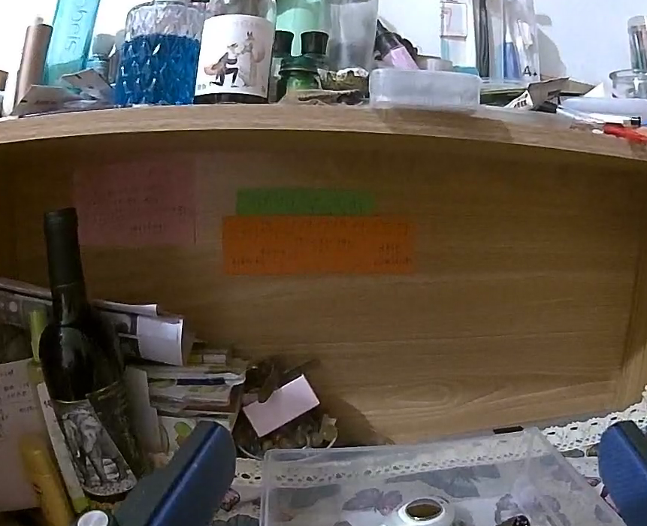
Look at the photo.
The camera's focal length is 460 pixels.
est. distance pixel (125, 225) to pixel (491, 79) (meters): 0.42
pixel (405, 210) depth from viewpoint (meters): 0.49
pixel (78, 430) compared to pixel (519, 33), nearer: pixel (78, 430)
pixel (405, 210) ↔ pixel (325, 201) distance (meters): 0.09
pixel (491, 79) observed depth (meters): 0.43
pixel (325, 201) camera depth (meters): 0.49
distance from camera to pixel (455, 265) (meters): 0.51
